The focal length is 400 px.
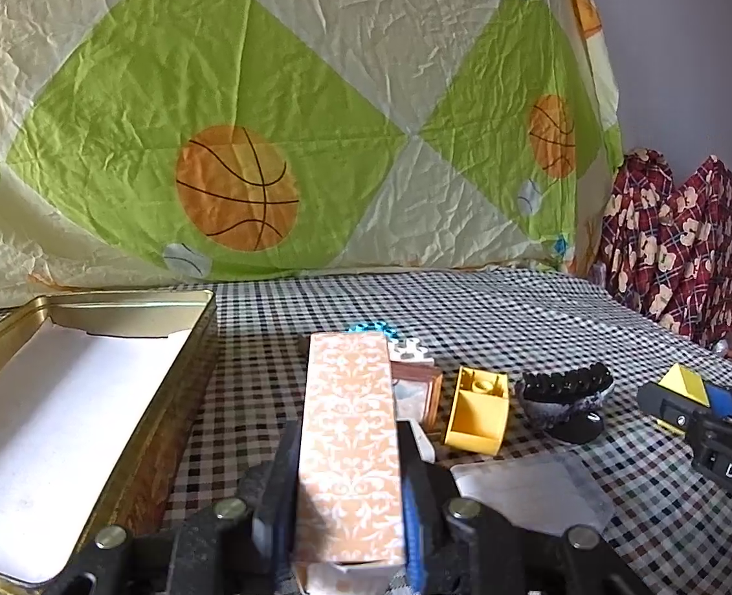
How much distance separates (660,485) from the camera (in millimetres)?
183

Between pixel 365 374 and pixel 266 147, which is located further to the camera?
pixel 266 147

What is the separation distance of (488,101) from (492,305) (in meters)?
0.333

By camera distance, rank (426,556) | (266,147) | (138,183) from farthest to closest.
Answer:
(266,147) > (138,183) > (426,556)

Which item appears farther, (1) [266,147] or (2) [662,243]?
(2) [662,243]

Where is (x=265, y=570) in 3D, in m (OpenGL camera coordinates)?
(-0.019, -0.052, -0.061)

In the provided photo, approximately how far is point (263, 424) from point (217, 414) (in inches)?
1.34

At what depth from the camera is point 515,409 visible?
0.884 feet

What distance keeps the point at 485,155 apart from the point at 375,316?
0.343m

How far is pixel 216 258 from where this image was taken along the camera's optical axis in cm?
48.0

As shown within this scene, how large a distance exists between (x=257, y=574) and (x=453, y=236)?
58.7 centimetres

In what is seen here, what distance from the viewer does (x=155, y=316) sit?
12.64 inches

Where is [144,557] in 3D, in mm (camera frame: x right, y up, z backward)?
(-46, -54, -60)

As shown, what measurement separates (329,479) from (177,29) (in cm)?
50.2

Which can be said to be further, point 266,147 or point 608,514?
point 266,147

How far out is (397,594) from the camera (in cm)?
12.8

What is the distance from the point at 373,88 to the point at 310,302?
0.300 meters

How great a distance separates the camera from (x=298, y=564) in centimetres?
7.4

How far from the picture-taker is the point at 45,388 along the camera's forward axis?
22.5 cm

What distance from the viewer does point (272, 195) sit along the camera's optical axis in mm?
473

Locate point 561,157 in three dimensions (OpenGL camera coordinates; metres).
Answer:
(0.363, 0.267, -0.641)

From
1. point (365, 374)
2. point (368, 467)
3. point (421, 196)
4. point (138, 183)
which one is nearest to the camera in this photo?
point (368, 467)

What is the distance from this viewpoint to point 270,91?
43.1cm
